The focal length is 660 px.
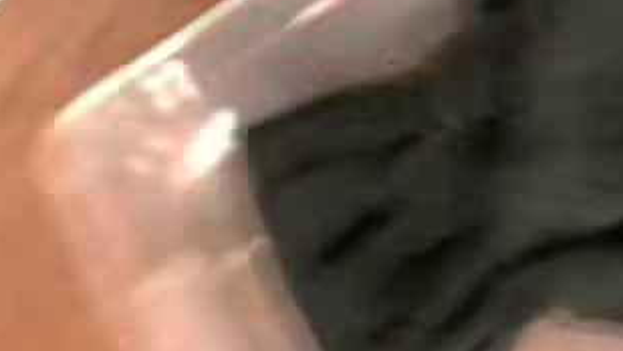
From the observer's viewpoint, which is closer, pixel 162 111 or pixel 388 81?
pixel 162 111

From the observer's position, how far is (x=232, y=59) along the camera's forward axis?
0.367 m

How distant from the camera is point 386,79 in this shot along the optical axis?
431 mm

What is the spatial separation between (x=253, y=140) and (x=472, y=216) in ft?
0.484

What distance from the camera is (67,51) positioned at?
1.675ft

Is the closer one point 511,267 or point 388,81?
point 511,267

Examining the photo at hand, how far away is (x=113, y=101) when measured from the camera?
34.3cm

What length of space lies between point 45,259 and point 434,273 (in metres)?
0.286

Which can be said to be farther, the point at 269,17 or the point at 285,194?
the point at 285,194

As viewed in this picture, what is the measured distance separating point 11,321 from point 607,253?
1.305ft

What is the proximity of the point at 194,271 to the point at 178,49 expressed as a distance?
0.559 ft

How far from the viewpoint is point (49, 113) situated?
19.72 inches

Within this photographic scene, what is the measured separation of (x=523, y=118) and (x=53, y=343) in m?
0.349

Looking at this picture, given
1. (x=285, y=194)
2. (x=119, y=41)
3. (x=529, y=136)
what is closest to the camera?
(x=529, y=136)

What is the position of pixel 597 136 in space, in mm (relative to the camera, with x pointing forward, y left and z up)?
(333, -139, 19)

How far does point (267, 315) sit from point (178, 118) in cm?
14.3

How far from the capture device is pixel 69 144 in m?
0.341

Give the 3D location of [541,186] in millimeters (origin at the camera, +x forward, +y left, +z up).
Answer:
(339, -114, -6)

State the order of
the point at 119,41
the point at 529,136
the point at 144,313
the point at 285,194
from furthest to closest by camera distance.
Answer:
1. the point at 119,41
2. the point at 144,313
3. the point at 285,194
4. the point at 529,136

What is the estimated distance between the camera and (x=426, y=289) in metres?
0.367

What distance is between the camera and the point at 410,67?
43.5cm

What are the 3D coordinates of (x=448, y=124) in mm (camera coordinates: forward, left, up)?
(393, -79, 30)

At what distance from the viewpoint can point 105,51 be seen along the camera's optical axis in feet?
1.648
